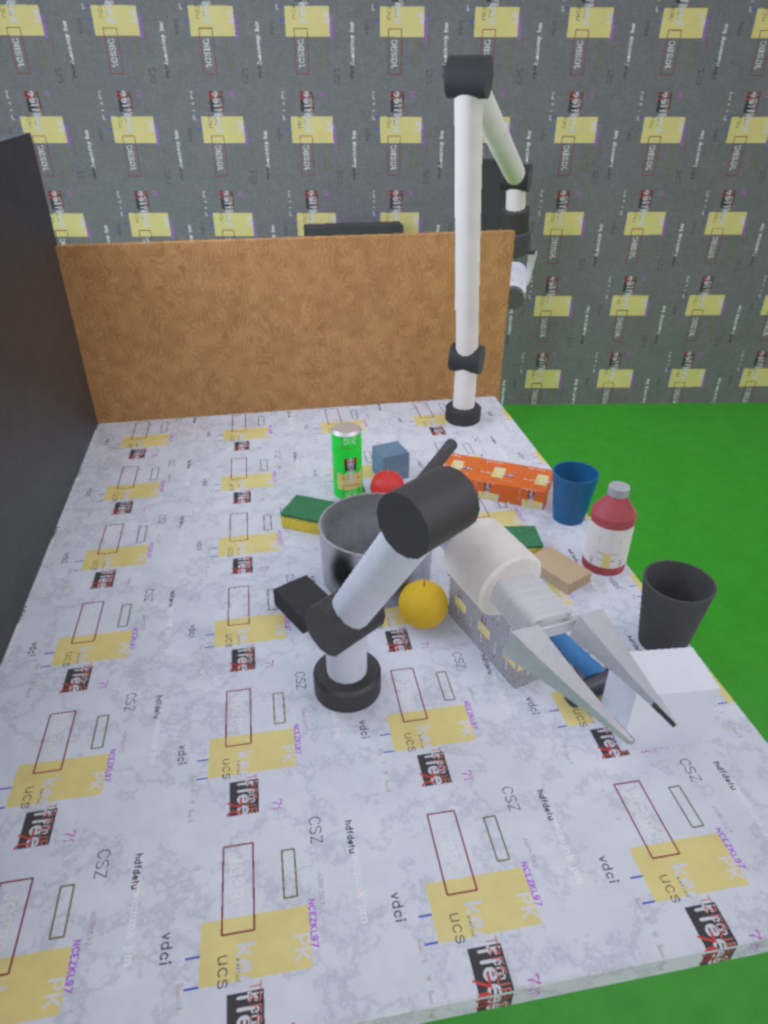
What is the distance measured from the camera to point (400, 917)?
2.067ft

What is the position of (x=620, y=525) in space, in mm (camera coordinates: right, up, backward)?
(346, -20, -1007)

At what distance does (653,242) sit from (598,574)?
2.894 meters

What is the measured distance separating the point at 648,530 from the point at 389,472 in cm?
188.8

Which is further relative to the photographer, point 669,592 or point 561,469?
point 561,469

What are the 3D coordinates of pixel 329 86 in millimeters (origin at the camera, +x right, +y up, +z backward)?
(-237, 1849, -2994)

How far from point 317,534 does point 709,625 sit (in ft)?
5.559

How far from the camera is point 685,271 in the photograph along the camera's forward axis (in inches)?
136.20

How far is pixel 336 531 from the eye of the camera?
107.9 cm

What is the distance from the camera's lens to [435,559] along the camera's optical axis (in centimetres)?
109.4

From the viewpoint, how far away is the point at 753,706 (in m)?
2.005

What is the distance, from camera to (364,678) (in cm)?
83.1

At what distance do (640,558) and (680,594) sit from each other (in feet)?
5.849

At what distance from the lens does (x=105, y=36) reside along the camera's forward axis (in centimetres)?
287.7

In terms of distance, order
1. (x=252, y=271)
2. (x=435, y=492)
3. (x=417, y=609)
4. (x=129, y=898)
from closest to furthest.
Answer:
(x=435, y=492) < (x=129, y=898) < (x=417, y=609) < (x=252, y=271)

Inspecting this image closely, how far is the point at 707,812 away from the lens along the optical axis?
720 millimetres

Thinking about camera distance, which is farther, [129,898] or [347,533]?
[347,533]
